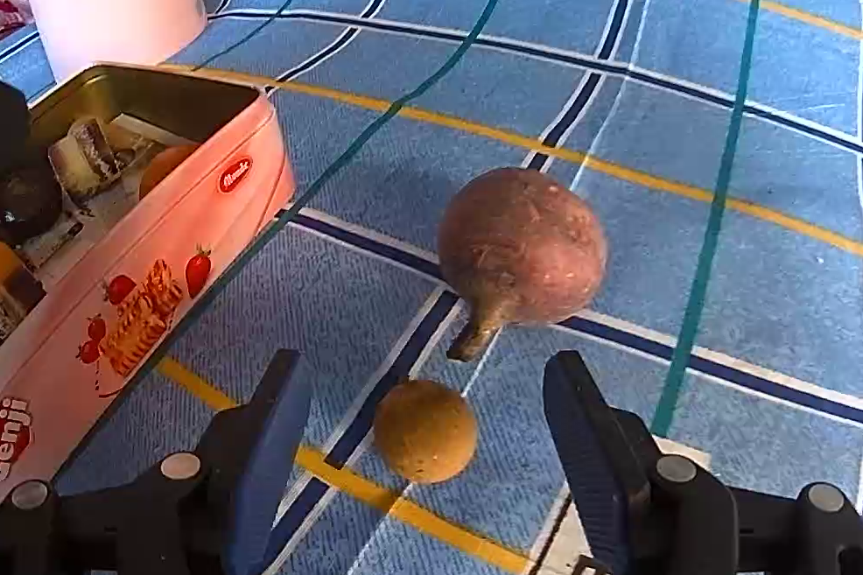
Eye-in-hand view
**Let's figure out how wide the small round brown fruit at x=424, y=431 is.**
1.1 inches or so.

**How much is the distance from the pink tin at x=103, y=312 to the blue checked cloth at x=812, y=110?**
About 12.9 inches apart.

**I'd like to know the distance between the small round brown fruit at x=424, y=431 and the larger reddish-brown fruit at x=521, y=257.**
Around 2.0 inches.

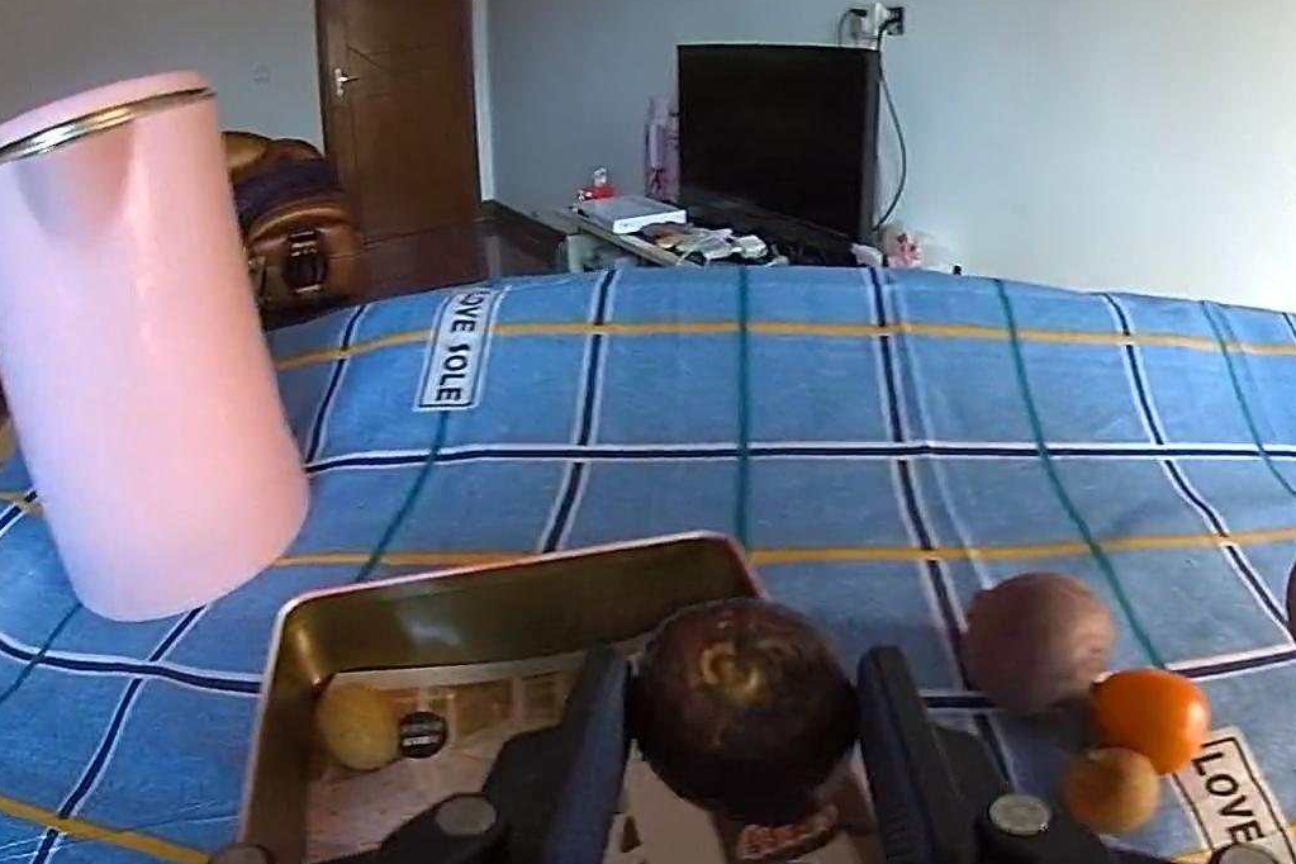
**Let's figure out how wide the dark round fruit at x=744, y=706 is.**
1.4 inches or so.

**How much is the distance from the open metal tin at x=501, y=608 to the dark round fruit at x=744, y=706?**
About 6.0 inches apart.

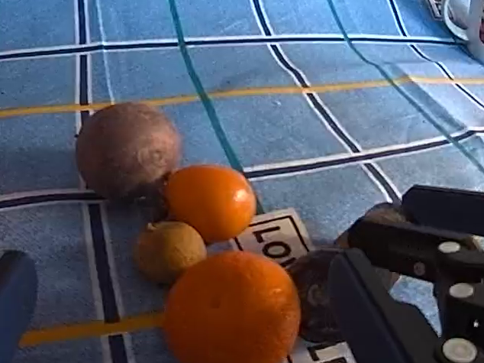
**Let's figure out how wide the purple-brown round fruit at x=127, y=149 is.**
1.9 inches or so.

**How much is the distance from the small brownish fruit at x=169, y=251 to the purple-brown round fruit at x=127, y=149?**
About 2.0 inches apart.

